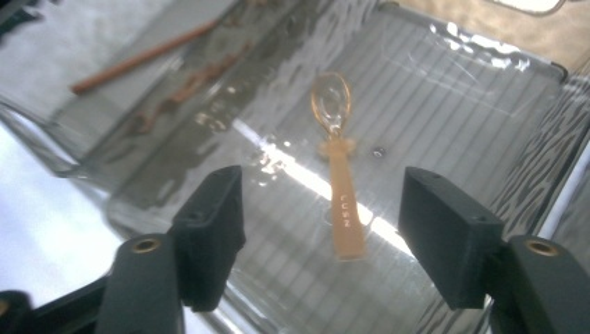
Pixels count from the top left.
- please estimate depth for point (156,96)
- 16.7 centimetres.
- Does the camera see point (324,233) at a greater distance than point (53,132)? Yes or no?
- no
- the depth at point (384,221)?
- 19.3 centimetres, roughly.
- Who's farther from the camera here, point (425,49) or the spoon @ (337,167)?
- The more distant is point (425,49).
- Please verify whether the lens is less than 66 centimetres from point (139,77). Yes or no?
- yes
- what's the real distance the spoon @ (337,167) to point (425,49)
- Close to 12.5 centimetres.
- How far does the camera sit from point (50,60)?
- 24.7 centimetres from the camera.
